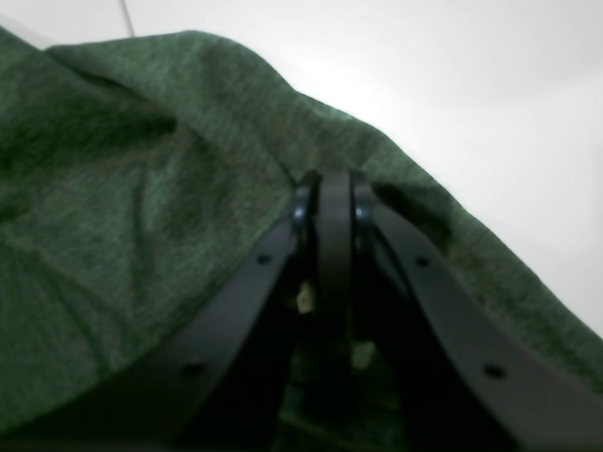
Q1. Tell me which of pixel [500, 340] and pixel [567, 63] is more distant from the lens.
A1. Pixel [567, 63].

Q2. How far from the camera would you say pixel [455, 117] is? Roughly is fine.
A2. 11 cm.

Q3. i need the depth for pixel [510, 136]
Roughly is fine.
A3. 11 cm.

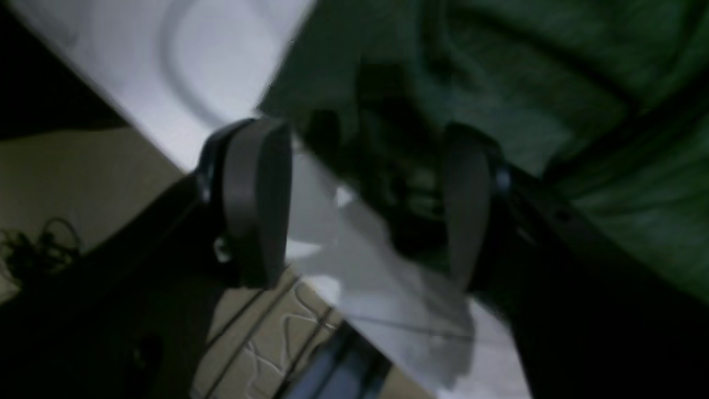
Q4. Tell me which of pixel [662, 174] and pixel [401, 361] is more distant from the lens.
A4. Pixel [401, 361].

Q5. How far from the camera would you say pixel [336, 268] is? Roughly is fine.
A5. 25 cm.

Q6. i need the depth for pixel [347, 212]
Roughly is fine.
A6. 23 cm.

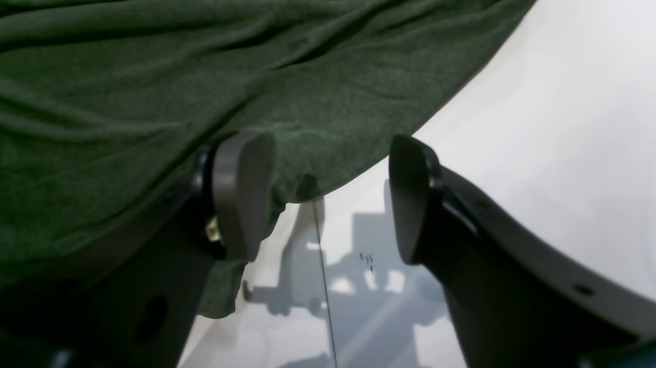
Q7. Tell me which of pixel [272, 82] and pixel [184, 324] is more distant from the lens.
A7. Pixel [272, 82].

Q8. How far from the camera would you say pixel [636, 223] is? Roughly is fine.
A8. 20 cm.

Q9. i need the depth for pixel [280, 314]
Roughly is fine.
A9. 23 cm.

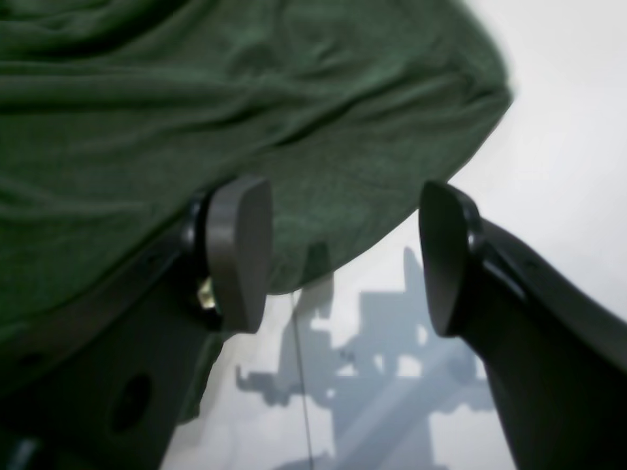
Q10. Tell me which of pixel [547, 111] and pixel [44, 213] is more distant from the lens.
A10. Pixel [44, 213].

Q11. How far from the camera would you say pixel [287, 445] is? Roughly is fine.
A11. 25 cm.

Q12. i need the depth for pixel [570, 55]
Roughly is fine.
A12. 22 cm.

